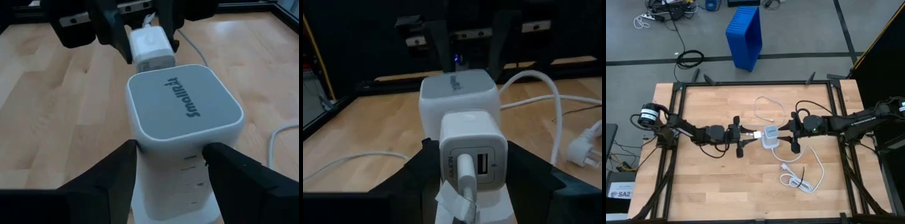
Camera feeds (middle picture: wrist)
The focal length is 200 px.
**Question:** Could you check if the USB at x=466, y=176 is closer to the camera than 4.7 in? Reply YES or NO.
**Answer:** YES

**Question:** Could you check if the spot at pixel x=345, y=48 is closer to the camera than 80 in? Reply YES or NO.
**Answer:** YES

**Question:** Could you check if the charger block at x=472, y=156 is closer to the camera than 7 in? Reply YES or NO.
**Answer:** YES

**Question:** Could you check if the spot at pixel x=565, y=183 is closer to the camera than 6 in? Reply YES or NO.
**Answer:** YES

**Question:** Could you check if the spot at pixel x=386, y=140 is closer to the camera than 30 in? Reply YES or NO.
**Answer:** YES

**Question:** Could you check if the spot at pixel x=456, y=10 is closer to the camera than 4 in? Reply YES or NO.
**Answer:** NO

